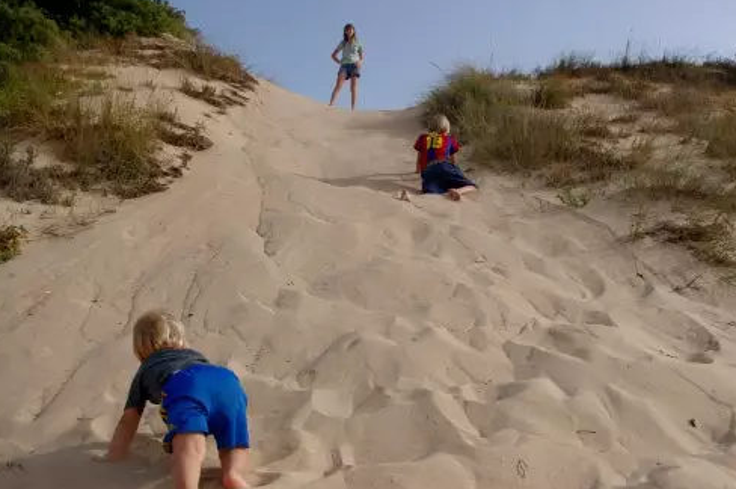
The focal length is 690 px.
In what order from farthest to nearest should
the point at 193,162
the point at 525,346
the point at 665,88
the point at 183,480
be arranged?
the point at 665,88 > the point at 193,162 > the point at 525,346 > the point at 183,480

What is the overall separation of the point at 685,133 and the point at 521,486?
5.33 metres

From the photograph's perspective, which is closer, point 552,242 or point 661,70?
point 552,242

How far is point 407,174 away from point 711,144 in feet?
9.46

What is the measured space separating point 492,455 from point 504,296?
157cm

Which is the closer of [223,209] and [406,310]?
[406,310]

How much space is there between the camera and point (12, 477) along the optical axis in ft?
8.97

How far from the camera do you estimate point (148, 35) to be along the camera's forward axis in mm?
9170

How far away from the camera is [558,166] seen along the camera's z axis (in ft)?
20.4

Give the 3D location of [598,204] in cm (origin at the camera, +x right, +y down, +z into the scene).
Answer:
(189, -33, 562)

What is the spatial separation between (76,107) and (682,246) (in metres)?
4.81

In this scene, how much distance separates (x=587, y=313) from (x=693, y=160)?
2887mm

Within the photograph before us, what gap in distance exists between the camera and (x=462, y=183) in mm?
6108

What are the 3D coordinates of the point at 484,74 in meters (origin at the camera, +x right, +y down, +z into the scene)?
(1.51, -2.19, 8.95)

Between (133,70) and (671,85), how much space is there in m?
6.71

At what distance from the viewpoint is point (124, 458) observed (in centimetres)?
286

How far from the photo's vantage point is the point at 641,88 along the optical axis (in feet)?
28.1

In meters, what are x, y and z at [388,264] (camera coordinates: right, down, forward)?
(0.14, 0.13, 4.56)

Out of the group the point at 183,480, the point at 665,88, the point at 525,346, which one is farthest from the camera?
the point at 665,88

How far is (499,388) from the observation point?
3340mm

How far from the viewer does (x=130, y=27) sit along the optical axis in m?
8.94

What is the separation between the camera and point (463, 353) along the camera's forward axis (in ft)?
11.9

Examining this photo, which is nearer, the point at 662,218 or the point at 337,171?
the point at 662,218
